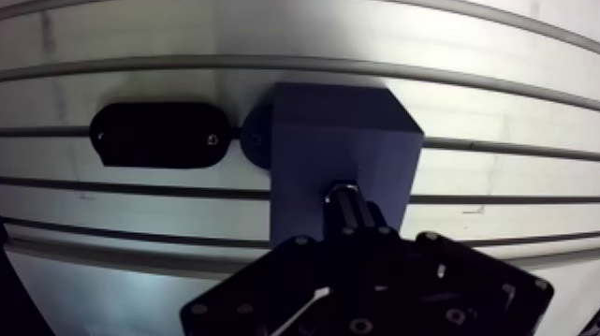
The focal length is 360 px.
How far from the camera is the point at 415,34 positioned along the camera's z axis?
21.0cm

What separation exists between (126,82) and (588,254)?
51.0 cm

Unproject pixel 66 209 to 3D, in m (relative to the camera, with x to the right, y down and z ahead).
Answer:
(-0.207, 0.036, 0.269)

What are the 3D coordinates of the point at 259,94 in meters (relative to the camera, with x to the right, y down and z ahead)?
(-0.026, -0.047, 0.230)

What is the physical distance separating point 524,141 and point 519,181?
1.52 inches

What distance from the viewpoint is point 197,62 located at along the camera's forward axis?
0.221 meters

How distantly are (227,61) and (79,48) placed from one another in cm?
10.7

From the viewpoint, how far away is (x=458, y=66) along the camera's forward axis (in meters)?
0.221

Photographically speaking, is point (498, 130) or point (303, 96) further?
point (498, 130)

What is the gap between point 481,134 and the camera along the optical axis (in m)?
0.247

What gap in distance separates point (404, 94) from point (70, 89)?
0.236 meters

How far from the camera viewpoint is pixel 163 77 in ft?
0.719

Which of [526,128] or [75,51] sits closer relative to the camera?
[75,51]

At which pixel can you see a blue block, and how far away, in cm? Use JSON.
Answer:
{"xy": [344, 141], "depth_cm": 17.0}

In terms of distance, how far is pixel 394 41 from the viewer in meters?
0.213

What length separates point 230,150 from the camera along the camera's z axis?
24.9 cm

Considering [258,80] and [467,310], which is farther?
[258,80]

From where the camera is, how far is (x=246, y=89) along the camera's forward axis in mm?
227

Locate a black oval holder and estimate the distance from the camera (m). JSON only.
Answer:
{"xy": [156, 134], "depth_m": 0.223}
